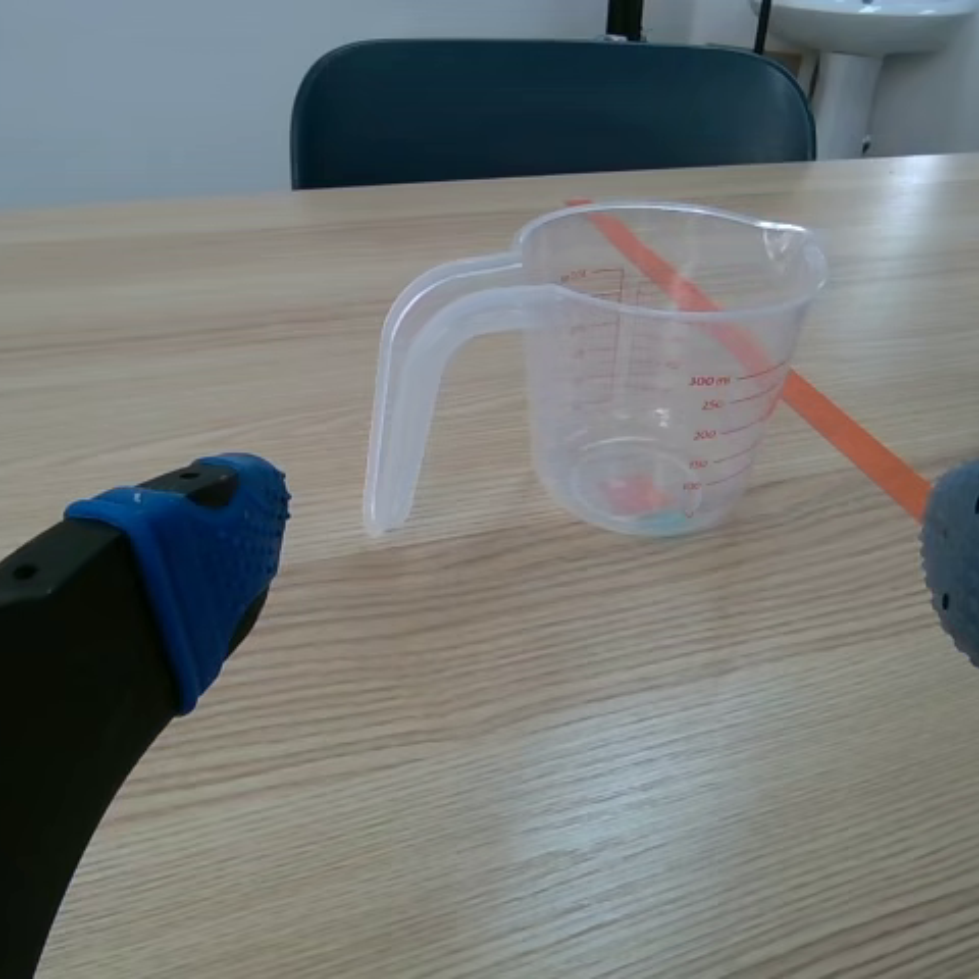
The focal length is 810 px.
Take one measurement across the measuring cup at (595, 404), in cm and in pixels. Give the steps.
Real span ~ 10.8 cm
Edges: (595, 524), (597, 204)
Apparent span = sqrt((597 - 595)**2 + (524 - 204)**2) = 320 px
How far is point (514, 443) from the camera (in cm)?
31.6
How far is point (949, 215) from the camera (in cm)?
57.1
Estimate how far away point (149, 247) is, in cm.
46.7
